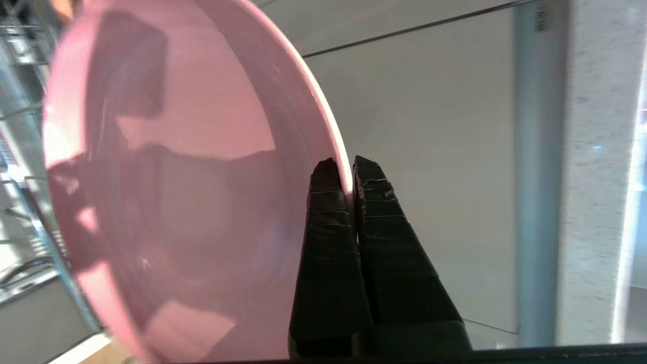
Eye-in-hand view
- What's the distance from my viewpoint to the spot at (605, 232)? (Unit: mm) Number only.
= 241
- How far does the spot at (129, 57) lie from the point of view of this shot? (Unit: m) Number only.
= 0.160
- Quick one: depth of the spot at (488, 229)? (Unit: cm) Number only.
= 30.7
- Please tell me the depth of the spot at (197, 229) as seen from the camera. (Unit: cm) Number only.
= 17.8
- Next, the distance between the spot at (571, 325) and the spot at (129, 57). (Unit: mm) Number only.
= 381
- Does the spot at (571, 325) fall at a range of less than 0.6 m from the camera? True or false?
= True.
